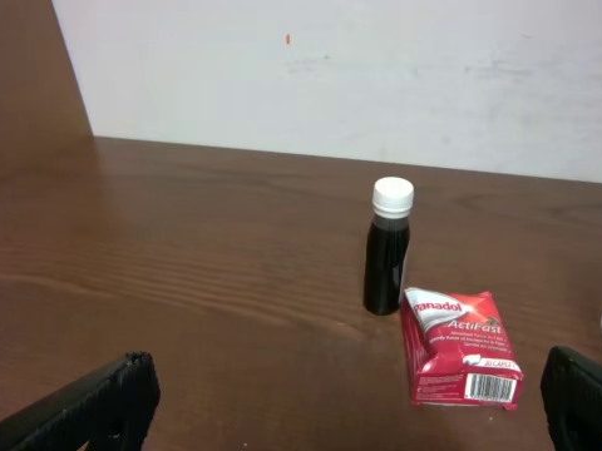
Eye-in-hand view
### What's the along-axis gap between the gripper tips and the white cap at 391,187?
roughly 21 cm

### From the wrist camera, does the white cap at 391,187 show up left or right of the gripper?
right

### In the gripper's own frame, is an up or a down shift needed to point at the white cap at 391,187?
down

